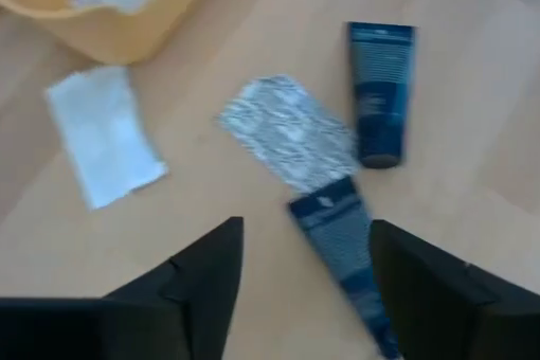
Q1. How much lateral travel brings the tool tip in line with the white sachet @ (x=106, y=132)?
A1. Left 120 millimeters

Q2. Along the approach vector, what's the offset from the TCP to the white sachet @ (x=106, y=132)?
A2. About 121 millimeters

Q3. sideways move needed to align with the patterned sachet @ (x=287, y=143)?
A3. Left 2 millimeters

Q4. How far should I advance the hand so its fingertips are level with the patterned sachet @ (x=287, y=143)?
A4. About 120 millimeters

